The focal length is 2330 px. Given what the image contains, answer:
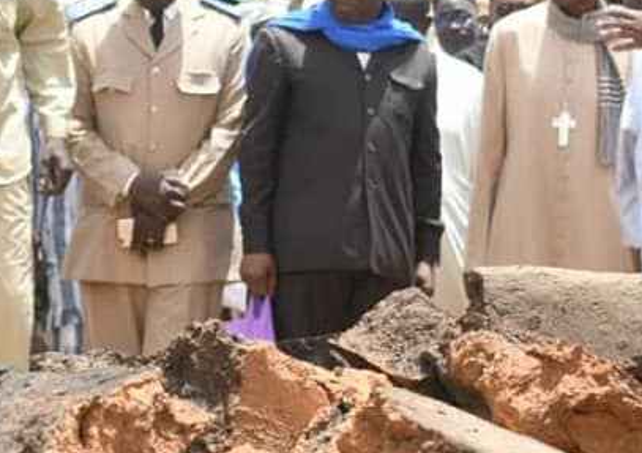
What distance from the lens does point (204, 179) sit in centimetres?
792

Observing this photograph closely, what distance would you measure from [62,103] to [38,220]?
2.18 meters

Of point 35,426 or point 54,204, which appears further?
point 54,204

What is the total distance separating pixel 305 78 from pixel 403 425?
11.1 ft

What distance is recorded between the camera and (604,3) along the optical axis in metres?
8.42

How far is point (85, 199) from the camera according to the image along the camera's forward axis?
8.13m

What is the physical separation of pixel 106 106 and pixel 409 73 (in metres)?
1.16

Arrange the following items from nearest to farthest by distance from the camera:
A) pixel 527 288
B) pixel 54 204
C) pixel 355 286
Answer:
1. pixel 527 288
2. pixel 355 286
3. pixel 54 204

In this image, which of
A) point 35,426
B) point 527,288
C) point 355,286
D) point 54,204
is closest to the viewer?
point 35,426

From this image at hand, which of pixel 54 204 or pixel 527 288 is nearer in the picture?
pixel 527 288

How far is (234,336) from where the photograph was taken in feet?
15.6

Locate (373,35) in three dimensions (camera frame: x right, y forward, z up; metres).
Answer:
(0.17, 7.55, 0.62)

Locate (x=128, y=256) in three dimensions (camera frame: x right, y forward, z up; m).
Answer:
(-0.65, 7.91, -0.10)

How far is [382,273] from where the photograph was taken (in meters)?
7.40

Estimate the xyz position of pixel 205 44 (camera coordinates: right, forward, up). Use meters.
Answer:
(-0.40, 8.13, 0.63)

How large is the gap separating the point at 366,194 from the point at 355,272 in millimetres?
248

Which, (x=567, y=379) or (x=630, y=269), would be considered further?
(x=630, y=269)

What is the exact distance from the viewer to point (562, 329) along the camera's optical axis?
5173mm

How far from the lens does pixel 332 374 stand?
4.78 meters

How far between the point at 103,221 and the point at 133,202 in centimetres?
17

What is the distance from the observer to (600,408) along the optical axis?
4.49 meters

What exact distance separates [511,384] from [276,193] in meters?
2.96

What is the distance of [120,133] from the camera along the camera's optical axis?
8.05 meters
